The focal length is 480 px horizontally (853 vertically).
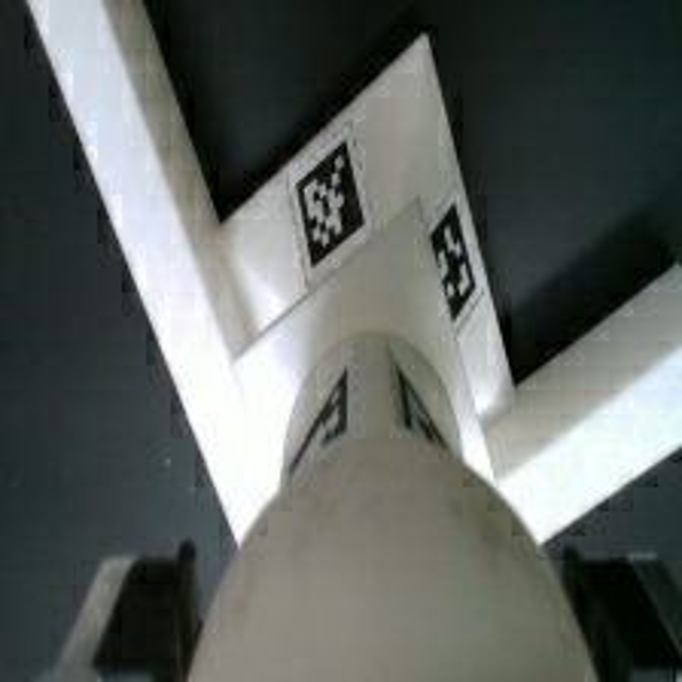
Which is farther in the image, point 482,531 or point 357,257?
point 357,257

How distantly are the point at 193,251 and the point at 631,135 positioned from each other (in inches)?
6.21

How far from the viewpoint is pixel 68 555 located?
21.9 centimetres

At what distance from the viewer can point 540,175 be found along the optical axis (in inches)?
7.08

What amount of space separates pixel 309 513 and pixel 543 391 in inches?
5.62

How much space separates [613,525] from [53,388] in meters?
0.241

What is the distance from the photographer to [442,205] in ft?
0.555

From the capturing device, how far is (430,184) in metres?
0.167

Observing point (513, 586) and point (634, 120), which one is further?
point (634, 120)

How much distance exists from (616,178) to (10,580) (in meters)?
0.278

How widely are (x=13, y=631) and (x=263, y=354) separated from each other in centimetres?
18.6

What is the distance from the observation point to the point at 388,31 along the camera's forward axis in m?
0.171

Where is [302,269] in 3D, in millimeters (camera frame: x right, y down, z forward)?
(-15, -13, 172)

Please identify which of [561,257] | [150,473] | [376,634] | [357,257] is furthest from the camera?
[150,473]

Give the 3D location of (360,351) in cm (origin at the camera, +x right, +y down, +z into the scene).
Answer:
(0.3, 0.2, 9.6)

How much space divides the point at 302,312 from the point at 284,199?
0.174 feet

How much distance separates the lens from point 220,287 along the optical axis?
0.172m

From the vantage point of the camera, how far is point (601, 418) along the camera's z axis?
16.5 cm

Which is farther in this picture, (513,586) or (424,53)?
(424,53)

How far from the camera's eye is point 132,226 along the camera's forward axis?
0.511 feet

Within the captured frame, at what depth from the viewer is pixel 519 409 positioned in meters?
0.187

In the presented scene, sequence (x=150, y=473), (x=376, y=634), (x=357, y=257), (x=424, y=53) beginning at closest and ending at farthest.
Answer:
(x=376, y=634) → (x=357, y=257) → (x=424, y=53) → (x=150, y=473)

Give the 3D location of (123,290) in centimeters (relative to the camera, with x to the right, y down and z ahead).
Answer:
(-9.0, -1.0, 19.4)
